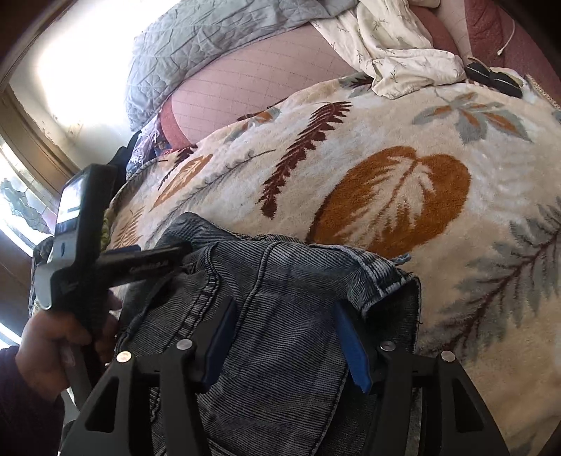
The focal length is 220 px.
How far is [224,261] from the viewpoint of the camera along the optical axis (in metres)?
0.16

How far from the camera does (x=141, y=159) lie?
53.1 cm

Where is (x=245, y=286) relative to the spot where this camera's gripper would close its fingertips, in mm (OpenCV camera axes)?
(-26, -11, 9)

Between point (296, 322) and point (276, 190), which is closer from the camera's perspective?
point (296, 322)

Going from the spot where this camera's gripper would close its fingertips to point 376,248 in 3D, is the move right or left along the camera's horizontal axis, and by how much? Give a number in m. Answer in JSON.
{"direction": "right", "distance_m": 0.061}

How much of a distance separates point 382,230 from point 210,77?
1.655ft

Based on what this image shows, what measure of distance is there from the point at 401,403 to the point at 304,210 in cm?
16.2

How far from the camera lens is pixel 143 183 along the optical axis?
0.50m

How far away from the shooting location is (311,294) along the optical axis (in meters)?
0.12

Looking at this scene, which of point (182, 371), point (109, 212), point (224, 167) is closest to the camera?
point (182, 371)

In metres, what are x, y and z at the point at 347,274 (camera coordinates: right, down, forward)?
(0.034, 0.015, 0.111)

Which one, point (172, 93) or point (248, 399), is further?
point (172, 93)

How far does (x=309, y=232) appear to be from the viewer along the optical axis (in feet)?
0.56

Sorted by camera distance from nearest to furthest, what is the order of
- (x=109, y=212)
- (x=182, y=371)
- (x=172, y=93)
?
1. (x=182, y=371)
2. (x=172, y=93)
3. (x=109, y=212)

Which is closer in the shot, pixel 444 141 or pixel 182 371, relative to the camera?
pixel 182 371

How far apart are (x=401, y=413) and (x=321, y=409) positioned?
0.187ft

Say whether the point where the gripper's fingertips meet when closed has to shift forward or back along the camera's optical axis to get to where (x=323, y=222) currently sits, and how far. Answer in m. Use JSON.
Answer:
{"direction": "forward", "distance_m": 0.039}

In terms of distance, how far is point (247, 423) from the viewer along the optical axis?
8.7 centimetres

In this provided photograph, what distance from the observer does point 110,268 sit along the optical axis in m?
0.12

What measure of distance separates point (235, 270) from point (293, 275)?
45 millimetres

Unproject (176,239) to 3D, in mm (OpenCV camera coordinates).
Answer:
(-116, -9, 212)

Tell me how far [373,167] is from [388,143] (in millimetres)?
40

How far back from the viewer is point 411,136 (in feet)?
0.56

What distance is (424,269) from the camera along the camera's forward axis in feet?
0.37

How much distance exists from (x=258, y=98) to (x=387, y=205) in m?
0.40

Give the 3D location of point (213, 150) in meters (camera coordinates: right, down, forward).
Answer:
(-0.142, -0.196, 0.388)

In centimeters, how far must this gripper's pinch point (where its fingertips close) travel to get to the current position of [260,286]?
2.1
